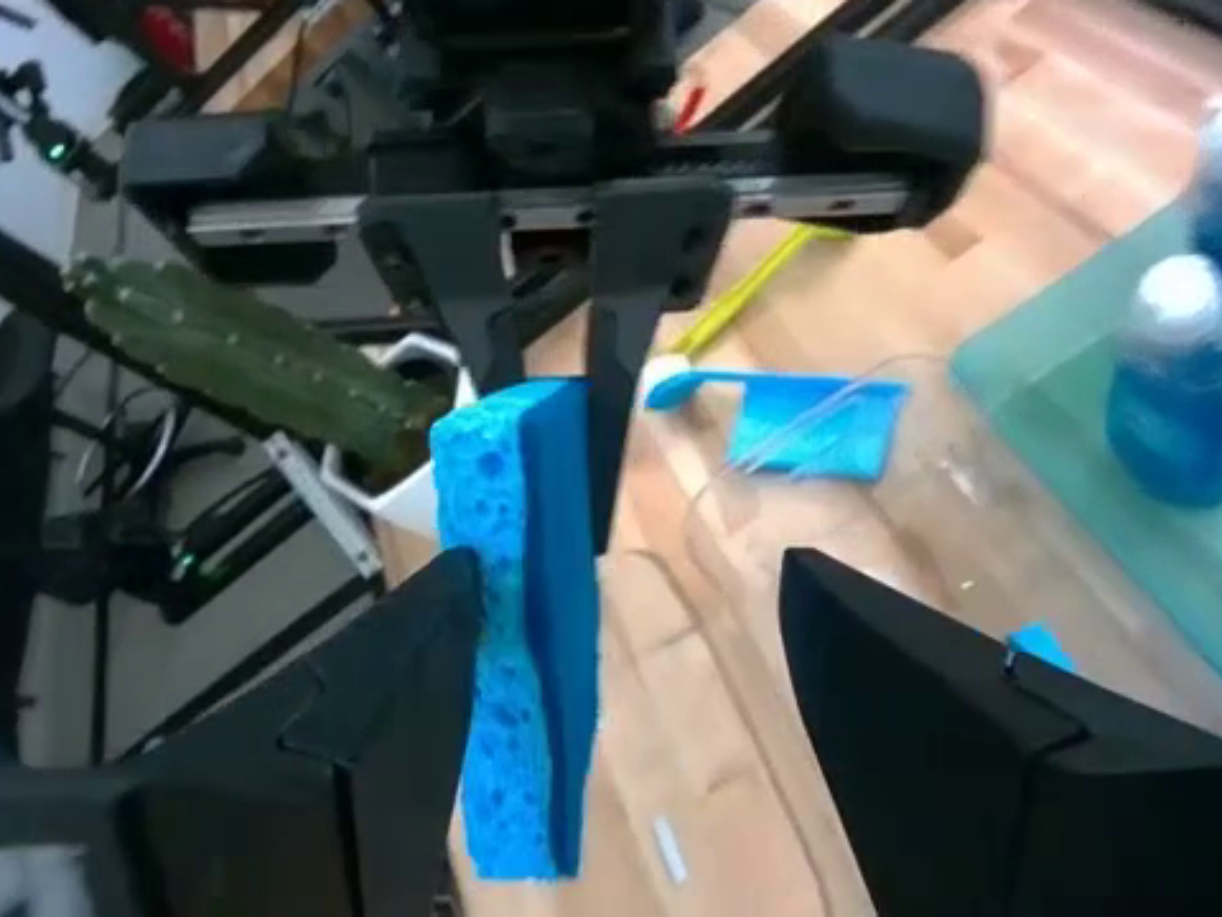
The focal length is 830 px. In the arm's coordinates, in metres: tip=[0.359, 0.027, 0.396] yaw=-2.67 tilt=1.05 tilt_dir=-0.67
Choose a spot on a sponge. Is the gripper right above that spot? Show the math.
Sponge: at (525, 640)
Spot straight below the gripper: (1094, 856)
Offset right in the image ~ -0.013 m
Offset up in the image ~ -0.006 m (measured in the arm's xy plane; from this camera angle, the point appears above the landing spot)
Image right, in the arm's axes = (cos(yaw), sin(yaw)) = (cos(-2.67), sin(-2.67)) = (-0.891, -0.454)
Image up, in the arm's axes = (-sin(yaw), cos(yaw)) = (0.454, -0.891)
Move = offset right * image right + offset up * image up = -0.013 * (-0.891, -0.454) + (-0.006) * (0.454, -0.891) = (0.009, 0.011) m
New position = tip + move = (0.359, 0.027) + (0.009, 0.011) = (0.368, 0.038) m
Length of the move = sqrt(0.009**2 + 0.011**2) = 0.014 m
Lined up (within 0.02 m)? 0.014 < 0.02, so yes
